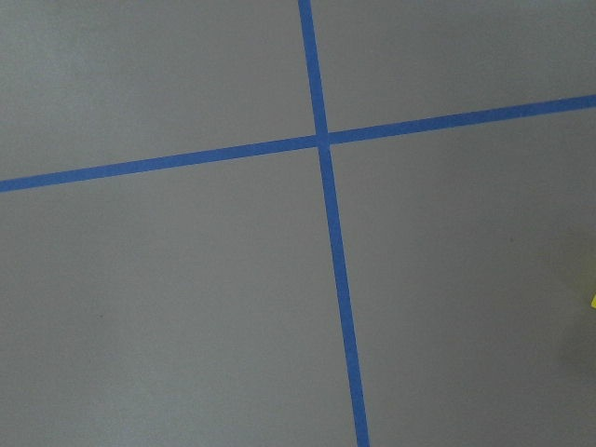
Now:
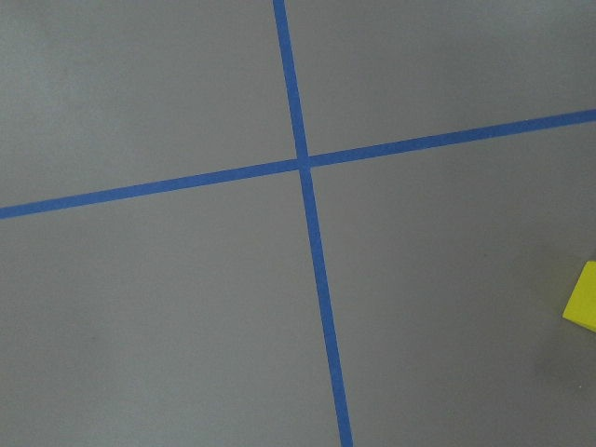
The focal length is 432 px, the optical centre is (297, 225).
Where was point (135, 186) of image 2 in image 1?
[145, 161]
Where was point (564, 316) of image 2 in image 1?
[593, 305]
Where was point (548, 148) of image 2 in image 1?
[581, 129]
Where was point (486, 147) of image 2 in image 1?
[515, 127]
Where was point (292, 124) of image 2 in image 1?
[312, 98]
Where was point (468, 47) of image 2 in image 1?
[499, 21]
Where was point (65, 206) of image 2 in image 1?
[72, 180]
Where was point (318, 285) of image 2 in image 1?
[335, 268]
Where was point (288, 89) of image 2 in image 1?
[308, 62]
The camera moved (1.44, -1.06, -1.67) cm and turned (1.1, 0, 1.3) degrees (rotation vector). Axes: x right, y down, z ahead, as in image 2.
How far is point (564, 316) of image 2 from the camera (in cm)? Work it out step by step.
Same point in image 1: (593, 305)
Lens distortion: small
Without the rotation = (593, 305) rotated by (-1.1, 0, -1.3) degrees = (596, 307)
Disparity in x = 596 - 564 = 32 px
Pixels from centre = 596 - 297 = 299 px
Depth = (focal length * move right - pixels from centre * move ahead) / disparity = (432 * 1.44 - 299 * (-1.67)) / 32 = (622.08 - (-499.33)) / 32 = 1121.41 / 32 = 35.0 cm
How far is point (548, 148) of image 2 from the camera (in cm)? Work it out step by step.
Same point in image 1: (581, 129)
Lens distortion: small
Without the rotation = (581, 129) rotated by (-1.1, 0, -1.3) degrees = (578, 131)
Disparity in x = 578 - 548 = 30 px
Pixels from centre = 578 - 297 = 281 px
Depth = (focal length * move right - pixels from centre * move ahead) / disparity = (432 * 1.44 - 281 * (-1.67)) / 30 = (622.08 - (-469.27)) / 30 = 1091.35 / 30 = 36.4 cm
